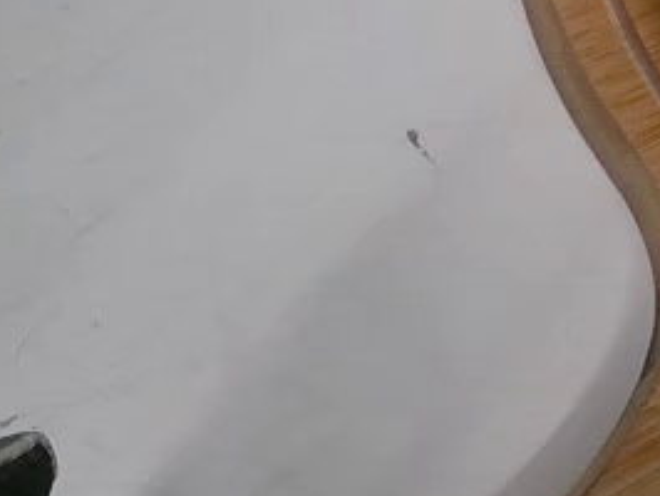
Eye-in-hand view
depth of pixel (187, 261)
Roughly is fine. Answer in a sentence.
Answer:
Relative to the camera, pixel (187, 261) sits at a depth of 0.15 m.
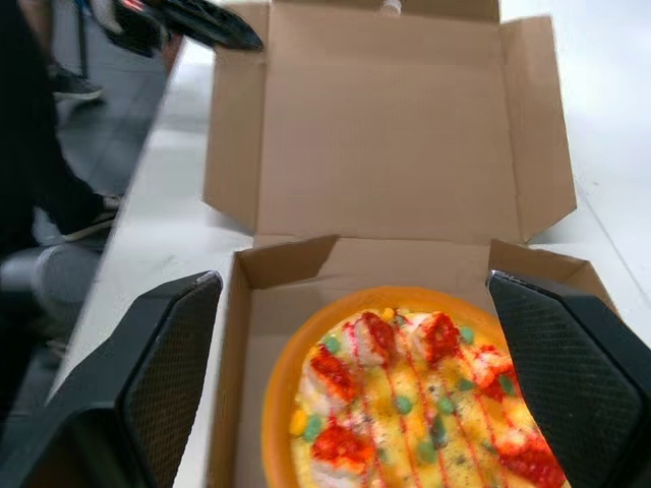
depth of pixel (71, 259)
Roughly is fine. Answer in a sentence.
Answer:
Relative to the camera, pixel (71, 259) sits at a depth of 0.39 m.
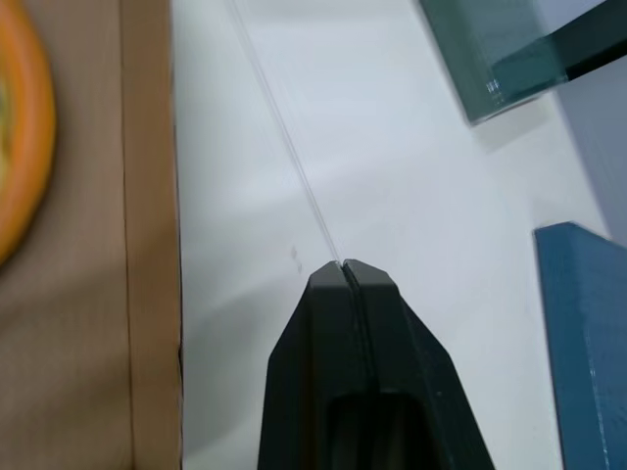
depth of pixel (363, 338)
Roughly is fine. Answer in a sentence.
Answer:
Relative to the camera, pixel (363, 338) sits at a depth of 0.07 m.
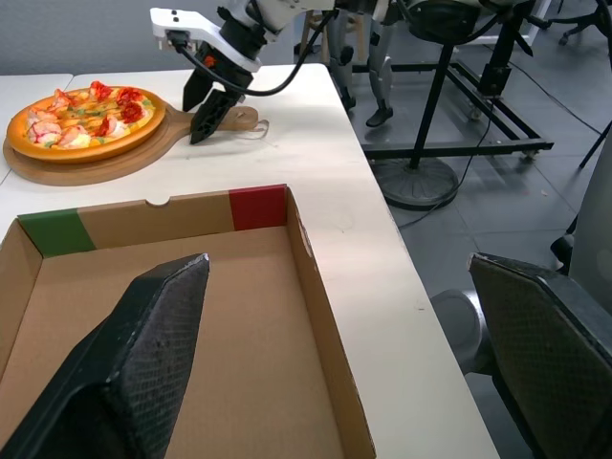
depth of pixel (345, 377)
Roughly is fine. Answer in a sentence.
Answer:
Relative to the camera, pixel (345, 377) sits at a depth of 0.21 m.
